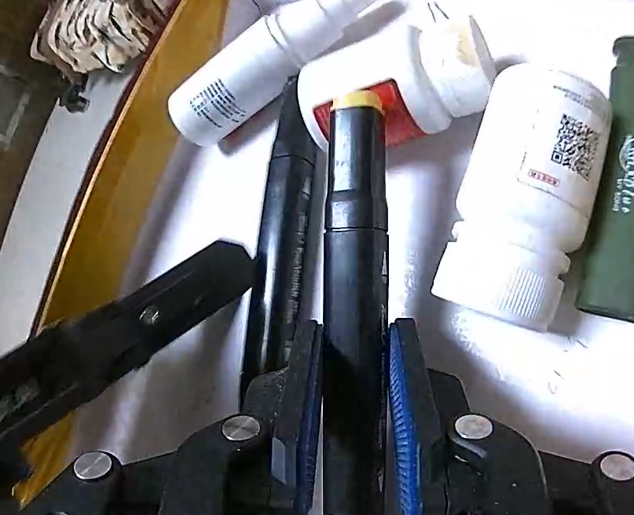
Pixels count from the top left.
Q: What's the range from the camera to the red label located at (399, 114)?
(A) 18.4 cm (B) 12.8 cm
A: (B)
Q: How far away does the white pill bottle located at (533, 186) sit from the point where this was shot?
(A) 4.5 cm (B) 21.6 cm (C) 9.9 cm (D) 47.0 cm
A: (C)
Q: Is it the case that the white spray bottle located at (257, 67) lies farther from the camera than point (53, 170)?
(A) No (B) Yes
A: (A)
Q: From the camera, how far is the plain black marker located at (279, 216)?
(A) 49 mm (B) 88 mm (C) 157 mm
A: (C)
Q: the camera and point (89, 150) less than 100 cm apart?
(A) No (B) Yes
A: (A)
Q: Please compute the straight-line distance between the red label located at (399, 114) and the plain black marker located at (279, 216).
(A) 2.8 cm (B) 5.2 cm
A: (B)
